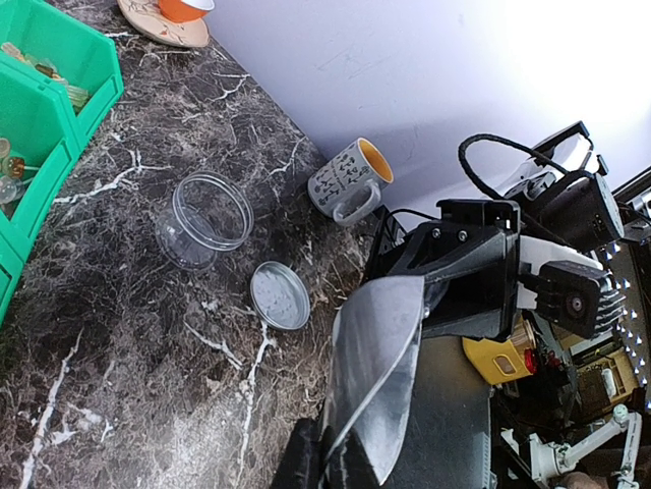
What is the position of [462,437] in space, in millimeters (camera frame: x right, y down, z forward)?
(277, 365, 559)

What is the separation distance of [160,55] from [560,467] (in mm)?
1320

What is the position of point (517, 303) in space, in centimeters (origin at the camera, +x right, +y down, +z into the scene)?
(14.3, 4.1, 21.9)

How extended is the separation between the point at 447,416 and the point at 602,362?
196.40 inches

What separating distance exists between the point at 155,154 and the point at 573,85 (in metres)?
0.77

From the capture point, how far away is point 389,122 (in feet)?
2.29

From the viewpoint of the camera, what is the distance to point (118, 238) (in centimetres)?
28.8

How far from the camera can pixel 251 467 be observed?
0.27 metres

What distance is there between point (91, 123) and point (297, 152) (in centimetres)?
39.5

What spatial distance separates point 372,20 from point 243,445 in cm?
72.7

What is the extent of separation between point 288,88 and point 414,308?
71.0 cm

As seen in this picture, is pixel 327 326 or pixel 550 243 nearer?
pixel 550 243

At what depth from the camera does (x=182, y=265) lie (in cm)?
33.0

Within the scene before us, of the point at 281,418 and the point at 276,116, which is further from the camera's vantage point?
the point at 276,116

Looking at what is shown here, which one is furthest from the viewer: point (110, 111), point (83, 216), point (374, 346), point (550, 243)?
point (110, 111)

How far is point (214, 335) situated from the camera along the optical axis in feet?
1.04

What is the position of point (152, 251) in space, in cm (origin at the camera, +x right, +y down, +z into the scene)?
(-15.9, 0.5, 31.1)

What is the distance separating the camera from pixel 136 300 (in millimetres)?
275

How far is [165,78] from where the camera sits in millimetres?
441

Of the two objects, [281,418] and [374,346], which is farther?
[281,418]

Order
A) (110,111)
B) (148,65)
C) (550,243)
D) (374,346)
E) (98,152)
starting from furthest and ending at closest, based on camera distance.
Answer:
(148,65)
(110,111)
(98,152)
(550,243)
(374,346)

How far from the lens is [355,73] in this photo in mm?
663

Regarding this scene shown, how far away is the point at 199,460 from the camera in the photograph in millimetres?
241
